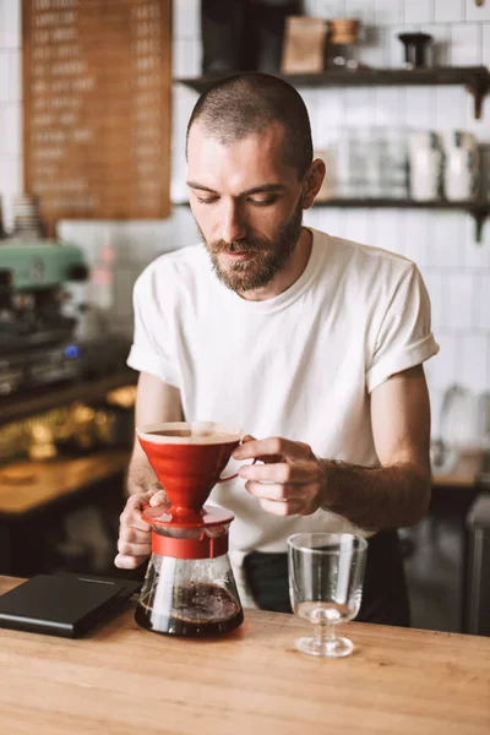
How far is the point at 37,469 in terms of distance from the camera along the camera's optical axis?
3.76m

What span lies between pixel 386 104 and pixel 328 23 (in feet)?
1.30

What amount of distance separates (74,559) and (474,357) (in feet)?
5.83

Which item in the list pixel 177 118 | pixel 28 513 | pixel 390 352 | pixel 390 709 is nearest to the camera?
pixel 390 709

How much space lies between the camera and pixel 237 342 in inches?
75.9

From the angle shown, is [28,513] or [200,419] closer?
[200,419]

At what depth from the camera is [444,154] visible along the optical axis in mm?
3723

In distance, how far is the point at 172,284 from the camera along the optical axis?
2.00 m

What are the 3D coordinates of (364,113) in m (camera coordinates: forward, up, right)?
(4.02, 1.04, 0.49)

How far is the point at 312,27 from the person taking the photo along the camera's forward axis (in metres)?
3.84

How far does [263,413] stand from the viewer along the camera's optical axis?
1.92 meters

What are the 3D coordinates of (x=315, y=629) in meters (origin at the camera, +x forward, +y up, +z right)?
(1.43, -0.38, 0.10)

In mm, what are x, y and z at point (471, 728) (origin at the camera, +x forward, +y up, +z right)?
(1169, -429, 269)

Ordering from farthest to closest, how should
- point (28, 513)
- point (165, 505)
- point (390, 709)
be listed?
point (28, 513)
point (165, 505)
point (390, 709)

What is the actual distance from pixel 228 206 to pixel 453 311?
2.50 meters

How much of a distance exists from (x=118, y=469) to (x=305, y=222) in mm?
1304

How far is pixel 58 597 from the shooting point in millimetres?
1529

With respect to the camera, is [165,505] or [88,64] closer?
[165,505]

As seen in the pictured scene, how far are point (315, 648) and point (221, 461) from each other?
0.29 metres

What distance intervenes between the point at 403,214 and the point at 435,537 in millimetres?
1342

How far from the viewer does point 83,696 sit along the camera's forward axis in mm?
1249

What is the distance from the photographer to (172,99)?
14.0 feet

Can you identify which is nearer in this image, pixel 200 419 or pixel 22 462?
pixel 200 419
